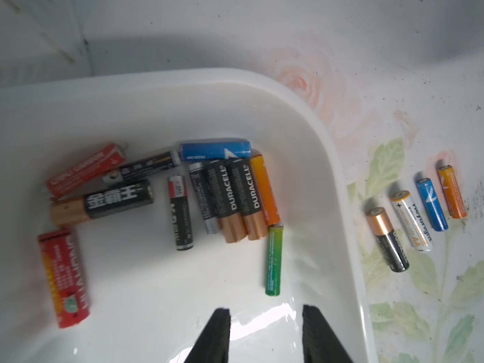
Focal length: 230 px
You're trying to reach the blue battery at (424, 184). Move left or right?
right
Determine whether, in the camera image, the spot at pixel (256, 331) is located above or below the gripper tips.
below
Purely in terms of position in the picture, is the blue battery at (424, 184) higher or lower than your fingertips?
higher
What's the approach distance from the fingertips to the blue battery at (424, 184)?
~9.9 cm
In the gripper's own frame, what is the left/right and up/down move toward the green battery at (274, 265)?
right by 0.5 cm, then down by 2.7 cm
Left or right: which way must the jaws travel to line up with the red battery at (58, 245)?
left
